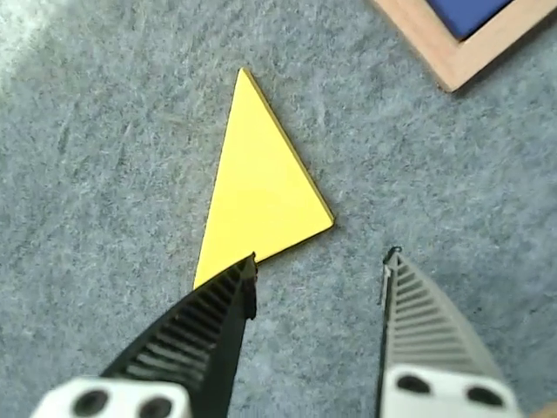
[INFO] the spot at <32, 224> distance to camera: 0.184 m.
[INFO] the spot at <7, 62> range from camera: 0.162 m.
[INFO] the spot at <520, 178> depth (from camera): 0.145 m.
[INFO] the spot at <141, 224> distance from lens: 0.175 m.
